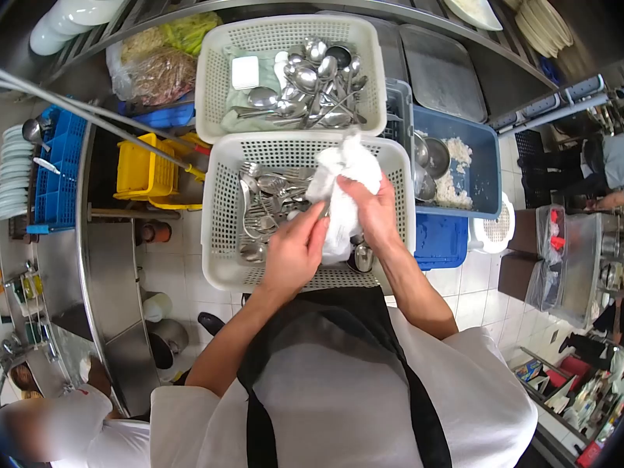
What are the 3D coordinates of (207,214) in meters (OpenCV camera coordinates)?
(-0.190, -0.035, 0.411)

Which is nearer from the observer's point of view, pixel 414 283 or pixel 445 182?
pixel 414 283

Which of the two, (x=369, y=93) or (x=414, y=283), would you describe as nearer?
(x=414, y=283)

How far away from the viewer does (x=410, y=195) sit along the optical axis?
0.431 meters

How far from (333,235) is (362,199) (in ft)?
0.282

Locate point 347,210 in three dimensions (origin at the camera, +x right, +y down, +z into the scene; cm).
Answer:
(5.2, -3.4, 35.2)

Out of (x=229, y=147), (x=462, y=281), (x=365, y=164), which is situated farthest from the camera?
(x=462, y=281)

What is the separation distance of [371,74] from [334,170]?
0.289 m

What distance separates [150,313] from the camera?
1.156 metres

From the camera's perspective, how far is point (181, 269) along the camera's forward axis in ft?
4.591

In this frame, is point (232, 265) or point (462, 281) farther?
point (462, 281)

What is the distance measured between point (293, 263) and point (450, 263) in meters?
0.920

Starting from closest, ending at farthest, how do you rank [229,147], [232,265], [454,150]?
[229,147] → [232,265] → [454,150]

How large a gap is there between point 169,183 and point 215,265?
0.691 metres

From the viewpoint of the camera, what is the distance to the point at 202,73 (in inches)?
15.71

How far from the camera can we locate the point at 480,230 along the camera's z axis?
3.063 feet

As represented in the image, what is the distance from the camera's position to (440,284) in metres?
1.444

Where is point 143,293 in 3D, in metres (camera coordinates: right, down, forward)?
(-1.121, 0.402, 1.290)

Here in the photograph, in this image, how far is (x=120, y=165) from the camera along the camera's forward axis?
74.2 cm

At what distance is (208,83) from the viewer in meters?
0.430

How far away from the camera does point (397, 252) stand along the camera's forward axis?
33.6 cm

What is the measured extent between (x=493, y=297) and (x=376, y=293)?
1.793 metres

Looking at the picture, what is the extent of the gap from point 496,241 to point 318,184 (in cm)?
107.4
